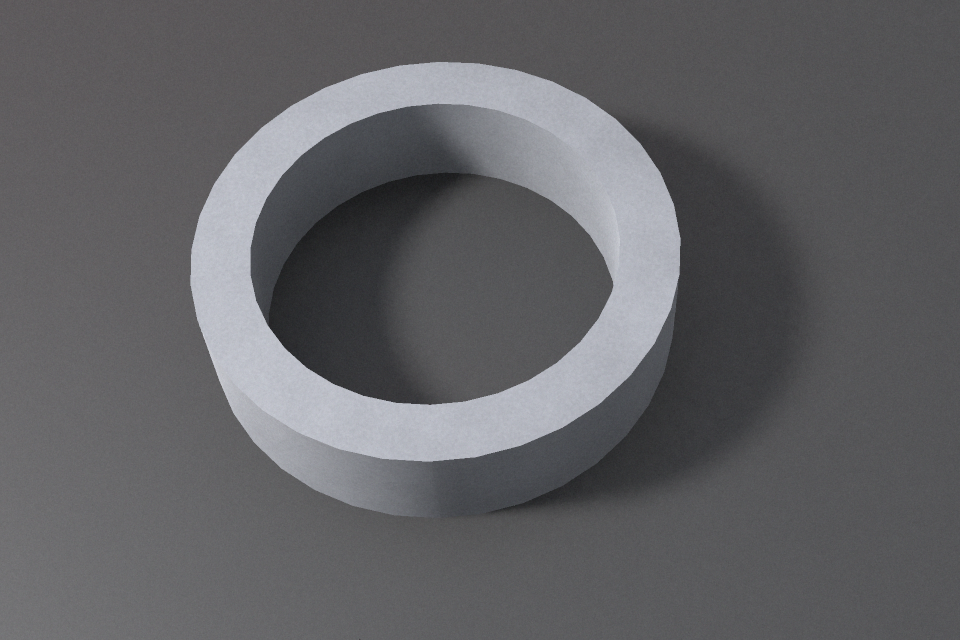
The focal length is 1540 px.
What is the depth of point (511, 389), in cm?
29.6
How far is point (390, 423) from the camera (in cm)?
29.3
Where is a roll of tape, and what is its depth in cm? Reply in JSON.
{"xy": [401, 143], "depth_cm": 34.6}
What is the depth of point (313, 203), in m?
0.345
